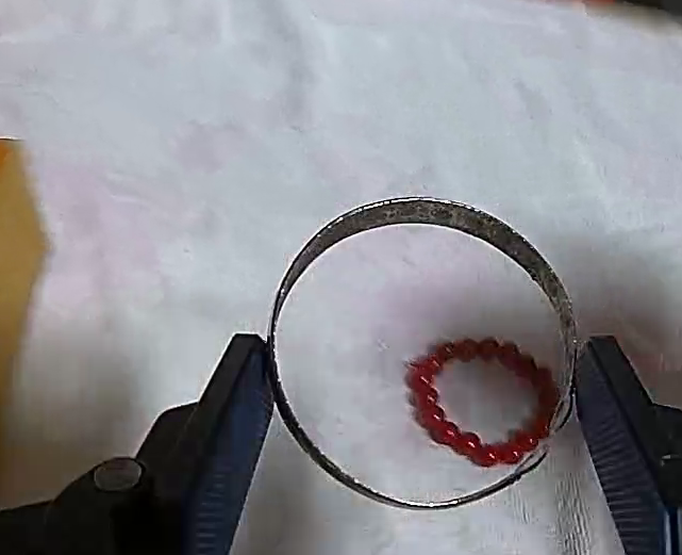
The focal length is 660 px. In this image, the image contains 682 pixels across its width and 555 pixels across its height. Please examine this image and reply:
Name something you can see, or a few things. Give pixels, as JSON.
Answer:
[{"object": "beaded bracelet", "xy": [479, 402]}, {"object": "bangle", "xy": [420, 352]}]

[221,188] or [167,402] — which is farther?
[221,188]

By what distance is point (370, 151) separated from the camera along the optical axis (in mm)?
380

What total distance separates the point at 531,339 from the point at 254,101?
9.31 inches

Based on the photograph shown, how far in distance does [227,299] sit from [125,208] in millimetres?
83

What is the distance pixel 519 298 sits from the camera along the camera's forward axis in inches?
11.94

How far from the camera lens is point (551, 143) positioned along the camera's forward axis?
405 millimetres

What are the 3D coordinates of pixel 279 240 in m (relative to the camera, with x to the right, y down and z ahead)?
(-0.030, -0.018, 0.322)

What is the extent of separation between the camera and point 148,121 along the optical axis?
15.23 inches

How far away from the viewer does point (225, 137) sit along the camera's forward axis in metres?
0.378

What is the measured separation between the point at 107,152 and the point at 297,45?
0.181m

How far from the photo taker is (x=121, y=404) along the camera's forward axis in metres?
0.249

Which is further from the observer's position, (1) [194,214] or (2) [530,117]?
(2) [530,117]

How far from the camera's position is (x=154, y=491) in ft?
0.277

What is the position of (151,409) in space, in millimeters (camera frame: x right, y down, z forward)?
(-75, 54, 250)

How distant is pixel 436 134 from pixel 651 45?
1.054ft

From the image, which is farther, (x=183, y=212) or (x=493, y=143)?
(x=493, y=143)

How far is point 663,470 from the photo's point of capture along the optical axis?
0.079m
